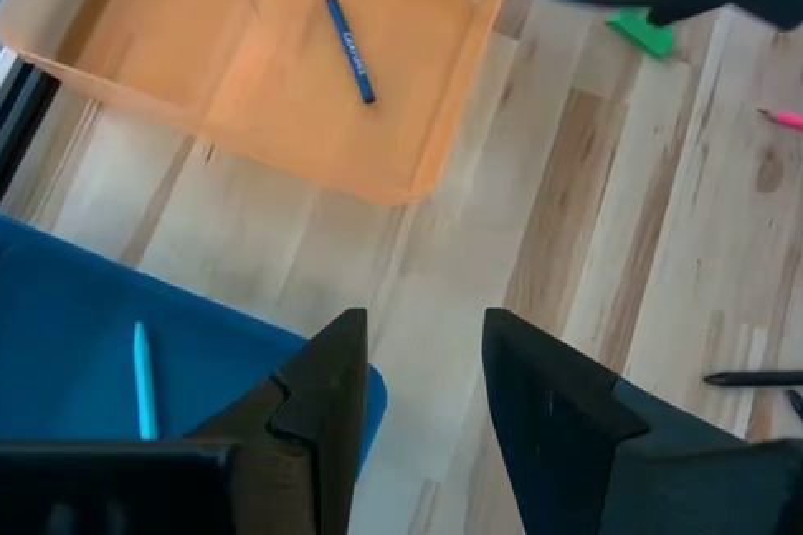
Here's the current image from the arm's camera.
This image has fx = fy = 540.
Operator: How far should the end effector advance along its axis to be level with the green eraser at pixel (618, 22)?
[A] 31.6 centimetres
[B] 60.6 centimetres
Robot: A
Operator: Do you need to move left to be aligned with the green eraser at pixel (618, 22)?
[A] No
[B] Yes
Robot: A
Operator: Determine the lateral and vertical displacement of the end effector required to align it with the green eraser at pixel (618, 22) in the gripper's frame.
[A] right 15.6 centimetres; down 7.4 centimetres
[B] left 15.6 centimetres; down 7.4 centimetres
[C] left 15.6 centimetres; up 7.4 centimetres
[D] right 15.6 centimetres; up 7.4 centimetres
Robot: D
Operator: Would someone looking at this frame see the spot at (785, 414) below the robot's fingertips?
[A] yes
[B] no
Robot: A
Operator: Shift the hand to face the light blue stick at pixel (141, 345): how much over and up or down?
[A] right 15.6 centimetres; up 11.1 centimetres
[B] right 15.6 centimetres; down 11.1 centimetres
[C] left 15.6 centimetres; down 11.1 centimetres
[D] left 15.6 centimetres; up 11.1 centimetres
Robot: C
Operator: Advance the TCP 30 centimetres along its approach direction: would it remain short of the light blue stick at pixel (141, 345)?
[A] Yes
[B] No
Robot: B
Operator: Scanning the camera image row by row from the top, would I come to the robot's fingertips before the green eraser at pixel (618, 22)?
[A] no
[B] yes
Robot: A
